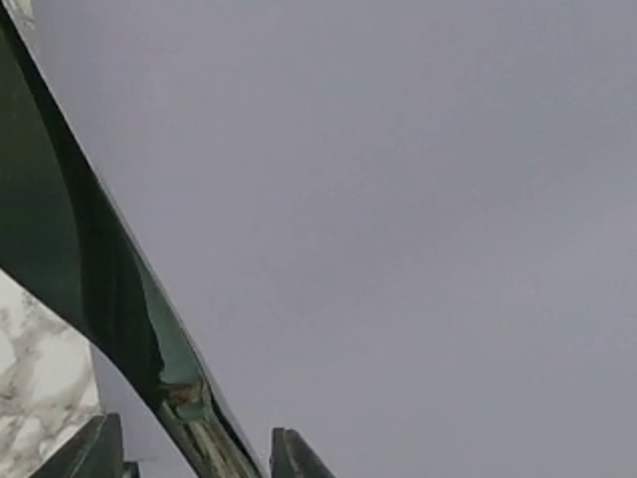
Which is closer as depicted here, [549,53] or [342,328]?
[549,53]

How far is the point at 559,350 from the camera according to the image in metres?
0.688

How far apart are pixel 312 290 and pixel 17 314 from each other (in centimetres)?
25.7

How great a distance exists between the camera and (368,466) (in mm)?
743

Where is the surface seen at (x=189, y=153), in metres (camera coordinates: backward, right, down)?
(-0.697, -0.113, -0.074)

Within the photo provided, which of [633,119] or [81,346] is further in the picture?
[81,346]

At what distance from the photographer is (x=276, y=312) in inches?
28.33

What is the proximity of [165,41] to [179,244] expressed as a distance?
0.174 metres

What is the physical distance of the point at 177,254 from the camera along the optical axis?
71.8 cm

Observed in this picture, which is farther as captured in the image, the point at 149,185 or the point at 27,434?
the point at 149,185

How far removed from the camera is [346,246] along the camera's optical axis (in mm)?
696

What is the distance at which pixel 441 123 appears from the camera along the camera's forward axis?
66.3 cm

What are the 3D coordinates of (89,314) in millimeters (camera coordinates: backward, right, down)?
(-106, -32, 10)

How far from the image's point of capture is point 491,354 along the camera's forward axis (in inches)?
27.51

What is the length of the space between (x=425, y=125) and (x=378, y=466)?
0.318m

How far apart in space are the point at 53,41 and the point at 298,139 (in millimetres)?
230

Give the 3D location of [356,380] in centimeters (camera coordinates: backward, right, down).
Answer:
(-72.4, 3.5, 13.1)

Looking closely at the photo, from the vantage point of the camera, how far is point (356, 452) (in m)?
0.742

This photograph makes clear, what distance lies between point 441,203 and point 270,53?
18.8 centimetres

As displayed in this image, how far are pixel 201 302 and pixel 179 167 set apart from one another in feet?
0.409

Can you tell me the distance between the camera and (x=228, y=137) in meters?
0.690
